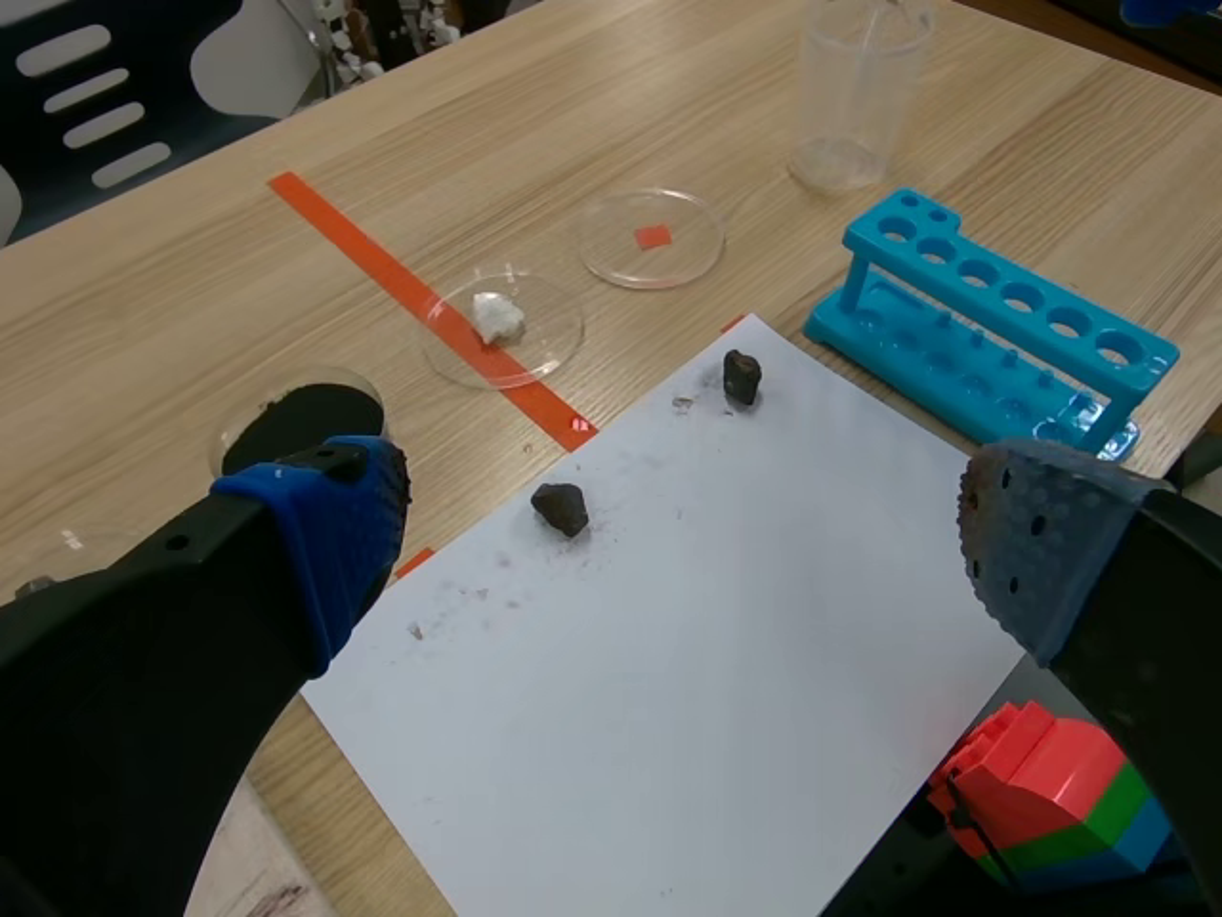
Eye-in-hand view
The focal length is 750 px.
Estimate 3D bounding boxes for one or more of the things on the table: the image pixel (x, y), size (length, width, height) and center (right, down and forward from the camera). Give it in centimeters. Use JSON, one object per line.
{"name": "blue test tube rack", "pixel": [993, 348], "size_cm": [15.5, 8.3, 7.4], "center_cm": [18.5, -6.2, 36.3]}

